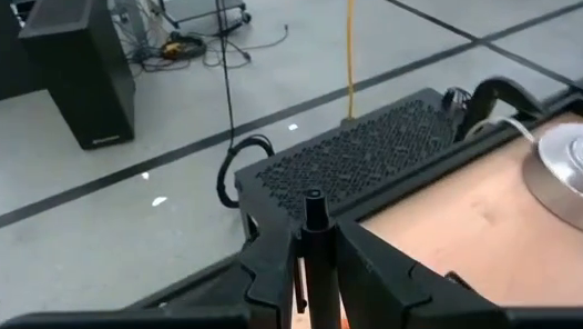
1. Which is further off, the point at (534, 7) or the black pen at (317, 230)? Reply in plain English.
Of the point at (534, 7) and the black pen at (317, 230), the one with the larger depth is the point at (534, 7).
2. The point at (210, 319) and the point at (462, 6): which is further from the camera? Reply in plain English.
Between the point at (210, 319) and the point at (462, 6), the one lying at greater depth is the point at (462, 6).
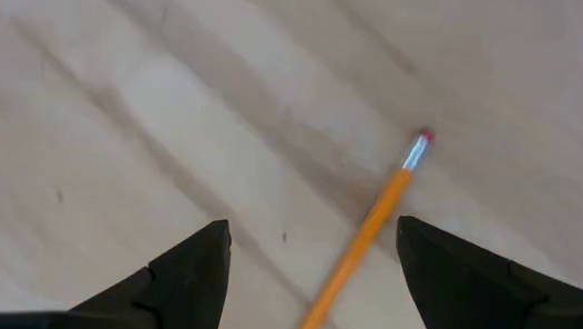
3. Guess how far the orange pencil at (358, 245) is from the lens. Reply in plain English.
Along the camera's viewing axis, the orange pencil at (358, 245) is 17 cm out.
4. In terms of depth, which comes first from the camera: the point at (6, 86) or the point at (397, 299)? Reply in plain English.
Between the point at (6, 86) and the point at (397, 299), the lens is nearest to the point at (397, 299).
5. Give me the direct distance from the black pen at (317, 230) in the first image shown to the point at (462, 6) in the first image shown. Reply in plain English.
The real-world distance between the black pen at (317, 230) in the first image shown and the point at (462, 6) in the first image shown is approximately 309 cm.
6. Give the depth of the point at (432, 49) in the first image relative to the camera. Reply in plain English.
The distance between the lens and the point at (432, 49) in the first image is 224 cm.
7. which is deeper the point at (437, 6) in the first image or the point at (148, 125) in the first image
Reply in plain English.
Ranking the point at (437, 6) in the first image and the point at (148, 125) in the first image by depth, the farther comes out as the point at (437, 6) in the first image.
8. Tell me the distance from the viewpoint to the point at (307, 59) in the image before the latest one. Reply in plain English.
The point at (307, 59) in the image before the latest one lies at roughly 218 cm from the camera.
